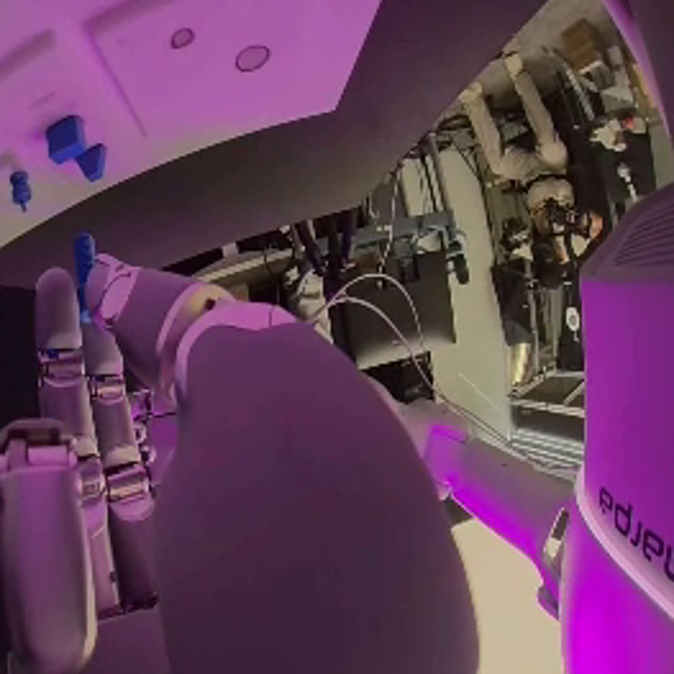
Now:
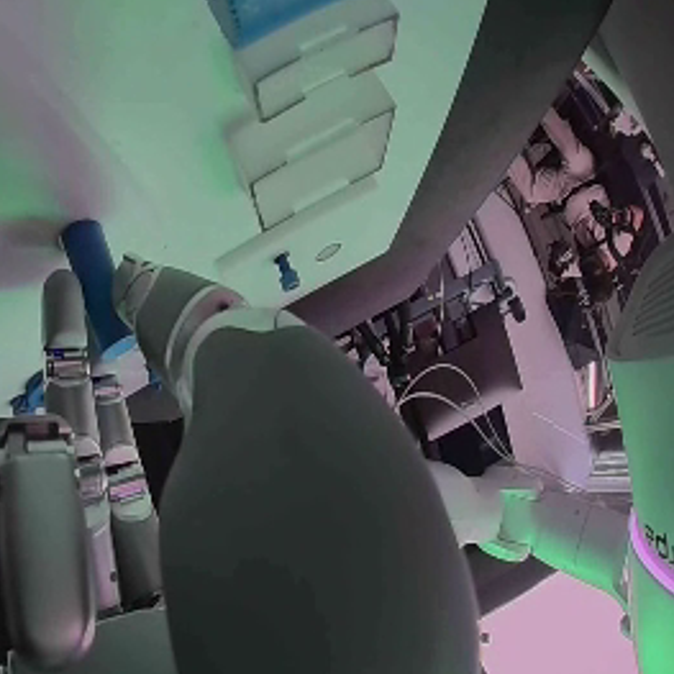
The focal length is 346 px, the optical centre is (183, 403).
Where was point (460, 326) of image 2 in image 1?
[403, 266]
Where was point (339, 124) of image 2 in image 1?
out of view
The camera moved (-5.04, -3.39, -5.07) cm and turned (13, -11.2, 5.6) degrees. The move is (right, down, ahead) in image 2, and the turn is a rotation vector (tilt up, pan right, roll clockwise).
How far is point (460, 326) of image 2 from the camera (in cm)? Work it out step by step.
Match in image 1: (403, 266)
Lens distortion: too large to triangulate
Estimated depth: about 118.9 cm
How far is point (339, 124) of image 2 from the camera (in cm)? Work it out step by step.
Match in image 1: out of view, so can't triangulate
Estimated depth: about 11.0 cm
